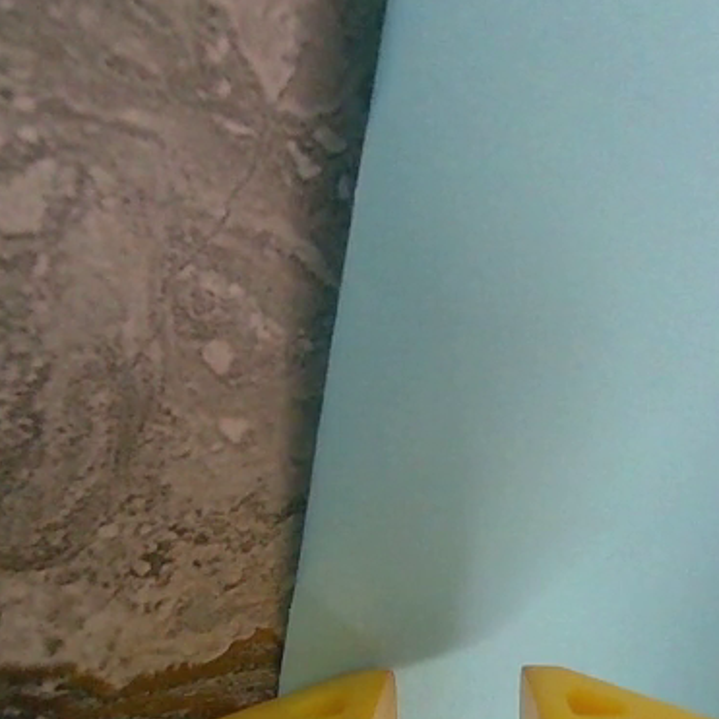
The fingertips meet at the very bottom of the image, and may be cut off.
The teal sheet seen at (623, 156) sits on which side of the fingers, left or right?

right

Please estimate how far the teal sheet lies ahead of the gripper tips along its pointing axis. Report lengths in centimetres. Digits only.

2.3

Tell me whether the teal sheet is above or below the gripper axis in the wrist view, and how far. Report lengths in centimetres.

6.2 up

